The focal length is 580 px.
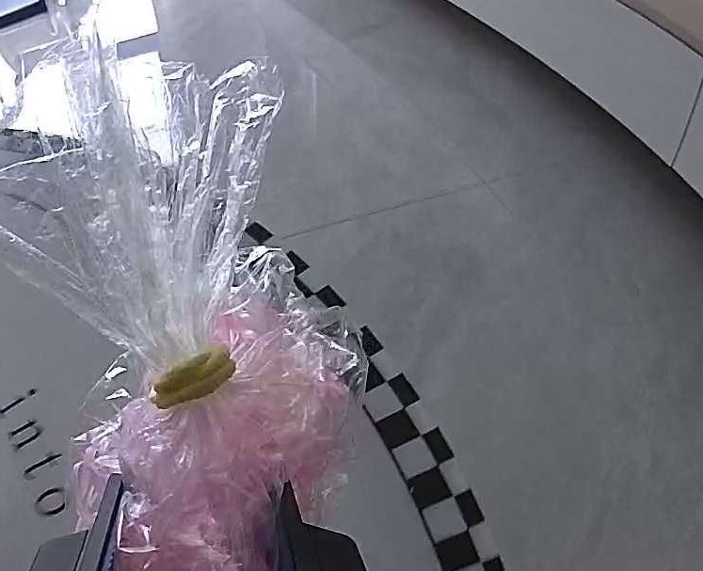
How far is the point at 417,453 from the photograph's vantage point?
18.8cm

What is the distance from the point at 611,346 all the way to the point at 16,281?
2.327ft

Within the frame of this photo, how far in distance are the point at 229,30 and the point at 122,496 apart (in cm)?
157.1

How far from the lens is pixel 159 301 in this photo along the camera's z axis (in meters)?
0.092

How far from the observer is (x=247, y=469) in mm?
93

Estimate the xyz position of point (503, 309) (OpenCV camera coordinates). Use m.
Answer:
(0.205, 0.027, 0.761)

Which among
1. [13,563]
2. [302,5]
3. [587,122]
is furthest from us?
[302,5]

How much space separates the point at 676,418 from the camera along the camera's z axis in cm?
63.7

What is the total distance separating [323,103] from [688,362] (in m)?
0.812

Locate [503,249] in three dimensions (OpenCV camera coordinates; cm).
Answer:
(22.8, -5.5, 84.1)

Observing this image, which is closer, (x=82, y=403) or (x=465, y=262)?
(x=82, y=403)

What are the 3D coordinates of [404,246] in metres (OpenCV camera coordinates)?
(0.077, -0.056, 0.840)

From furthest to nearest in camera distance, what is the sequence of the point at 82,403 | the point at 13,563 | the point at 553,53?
1. the point at 553,53
2. the point at 82,403
3. the point at 13,563

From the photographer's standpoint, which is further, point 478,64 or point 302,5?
point 302,5

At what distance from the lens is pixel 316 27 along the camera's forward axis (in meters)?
1.425

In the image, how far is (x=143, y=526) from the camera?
3.46 inches

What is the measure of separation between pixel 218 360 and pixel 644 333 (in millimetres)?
783

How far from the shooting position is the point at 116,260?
0.300 feet

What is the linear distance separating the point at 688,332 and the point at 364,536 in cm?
76.1

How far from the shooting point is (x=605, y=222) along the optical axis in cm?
89.5

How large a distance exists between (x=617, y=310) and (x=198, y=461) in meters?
0.791

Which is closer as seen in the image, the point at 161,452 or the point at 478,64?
the point at 161,452

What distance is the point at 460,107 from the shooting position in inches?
44.38
